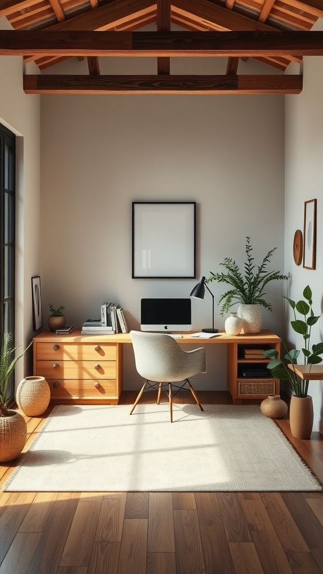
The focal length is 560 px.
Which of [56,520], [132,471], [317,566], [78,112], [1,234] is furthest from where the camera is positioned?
[78,112]

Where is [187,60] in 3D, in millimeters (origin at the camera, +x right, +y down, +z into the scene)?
(249, -2214, 5441)

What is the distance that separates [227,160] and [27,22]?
2153 millimetres

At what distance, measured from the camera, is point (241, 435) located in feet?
13.3

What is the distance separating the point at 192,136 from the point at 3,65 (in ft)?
6.37

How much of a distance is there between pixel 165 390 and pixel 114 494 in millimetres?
2441

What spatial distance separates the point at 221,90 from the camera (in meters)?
4.72

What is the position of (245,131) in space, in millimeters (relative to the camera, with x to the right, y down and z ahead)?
(815, -1514, 5422)

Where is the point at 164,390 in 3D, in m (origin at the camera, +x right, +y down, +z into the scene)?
(0.02, 1.02, 5.48)

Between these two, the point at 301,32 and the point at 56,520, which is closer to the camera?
the point at 56,520

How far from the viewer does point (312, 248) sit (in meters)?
4.40

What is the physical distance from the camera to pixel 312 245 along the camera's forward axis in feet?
14.4

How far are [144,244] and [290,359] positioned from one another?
6.48ft

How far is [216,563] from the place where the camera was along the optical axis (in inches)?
92.9

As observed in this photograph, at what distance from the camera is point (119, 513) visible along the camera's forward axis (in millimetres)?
2834

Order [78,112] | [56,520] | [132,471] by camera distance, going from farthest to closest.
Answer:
[78,112] > [132,471] > [56,520]

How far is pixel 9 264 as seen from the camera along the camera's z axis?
15.5ft

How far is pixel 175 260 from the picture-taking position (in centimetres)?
546

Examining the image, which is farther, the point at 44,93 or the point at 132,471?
the point at 44,93

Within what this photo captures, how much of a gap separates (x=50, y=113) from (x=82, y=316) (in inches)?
79.0

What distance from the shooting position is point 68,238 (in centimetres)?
547

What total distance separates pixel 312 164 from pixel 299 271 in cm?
95

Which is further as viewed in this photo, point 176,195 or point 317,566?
point 176,195
